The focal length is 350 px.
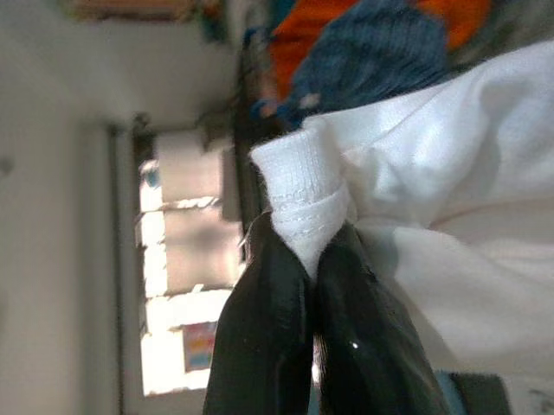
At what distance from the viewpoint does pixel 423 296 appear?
0.087 m

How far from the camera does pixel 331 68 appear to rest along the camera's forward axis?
0.802 meters

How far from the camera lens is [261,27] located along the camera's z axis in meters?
0.945

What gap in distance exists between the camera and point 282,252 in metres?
0.067

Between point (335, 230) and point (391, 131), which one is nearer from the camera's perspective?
point (335, 230)

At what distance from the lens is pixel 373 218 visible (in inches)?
3.61

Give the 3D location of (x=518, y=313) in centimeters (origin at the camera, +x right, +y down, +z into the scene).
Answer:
(6.1, 2.7, 8.9)

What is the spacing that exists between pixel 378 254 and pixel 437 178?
0.081 feet

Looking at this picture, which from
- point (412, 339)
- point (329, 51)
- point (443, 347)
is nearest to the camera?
point (412, 339)

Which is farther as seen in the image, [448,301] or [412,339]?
[448,301]

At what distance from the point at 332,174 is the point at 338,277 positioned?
21 mm

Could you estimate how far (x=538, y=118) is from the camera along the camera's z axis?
8.6 centimetres

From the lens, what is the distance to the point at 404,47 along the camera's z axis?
2.538 feet

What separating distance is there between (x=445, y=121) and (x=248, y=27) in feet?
3.119

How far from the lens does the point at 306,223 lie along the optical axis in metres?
0.068

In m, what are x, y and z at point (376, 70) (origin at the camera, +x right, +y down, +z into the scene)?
(0.221, -0.315, 0.802)

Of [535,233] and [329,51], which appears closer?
[535,233]

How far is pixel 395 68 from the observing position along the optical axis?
797 mm

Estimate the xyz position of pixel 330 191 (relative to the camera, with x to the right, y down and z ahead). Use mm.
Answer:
(10, -3, 69)

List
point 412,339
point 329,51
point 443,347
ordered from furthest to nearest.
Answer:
point 329,51, point 443,347, point 412,339

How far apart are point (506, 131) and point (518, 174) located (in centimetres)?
1.2
